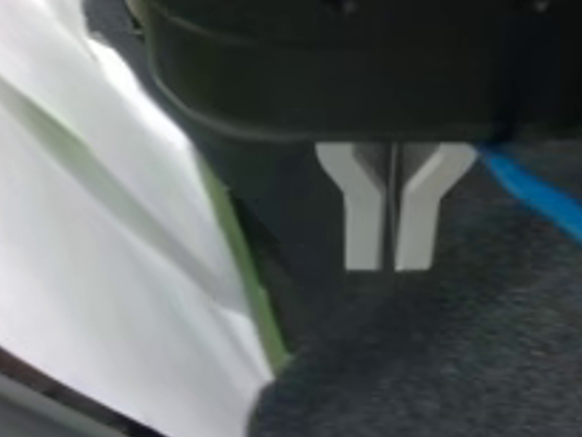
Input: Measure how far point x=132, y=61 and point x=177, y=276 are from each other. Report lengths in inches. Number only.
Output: 11.4
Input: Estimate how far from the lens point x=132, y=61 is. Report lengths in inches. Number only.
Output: 31.9
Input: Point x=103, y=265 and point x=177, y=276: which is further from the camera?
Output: point x=177, y=276
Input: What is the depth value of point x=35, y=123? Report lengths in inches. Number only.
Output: 20.3
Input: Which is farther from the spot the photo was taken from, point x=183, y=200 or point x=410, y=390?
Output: point x=183, y=200
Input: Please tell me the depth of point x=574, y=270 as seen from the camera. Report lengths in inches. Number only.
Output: 18.3
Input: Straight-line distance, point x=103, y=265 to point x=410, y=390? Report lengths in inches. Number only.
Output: 7.3
